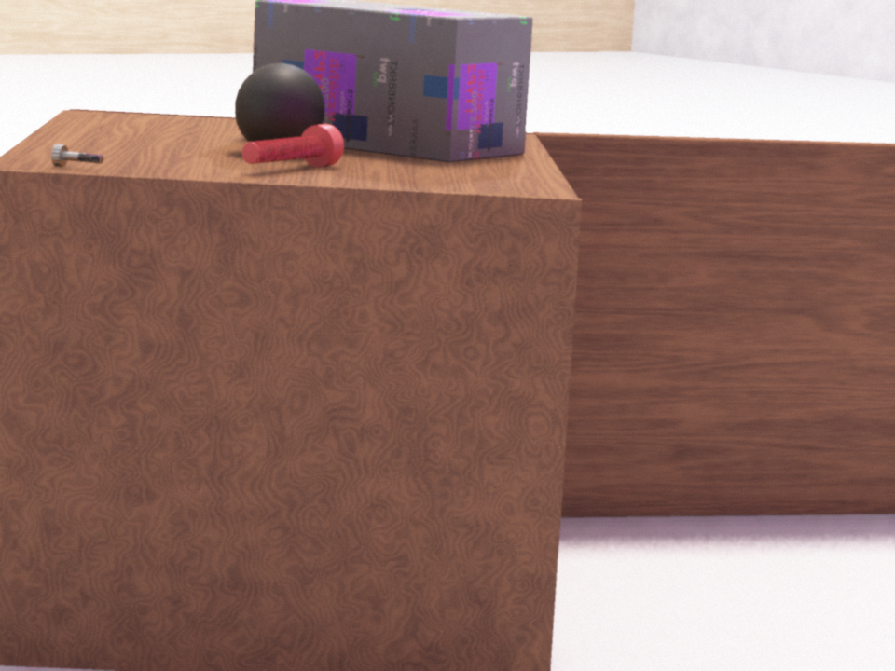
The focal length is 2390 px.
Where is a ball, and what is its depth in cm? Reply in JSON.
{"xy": [278, 103], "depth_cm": 110.4}
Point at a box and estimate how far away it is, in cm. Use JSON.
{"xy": [407, 74], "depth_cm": 114.2}
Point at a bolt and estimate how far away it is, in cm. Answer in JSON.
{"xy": [307, 147], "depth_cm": 107.1}
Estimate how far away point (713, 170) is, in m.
1.325
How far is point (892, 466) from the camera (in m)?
1.387
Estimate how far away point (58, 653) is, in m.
1.048
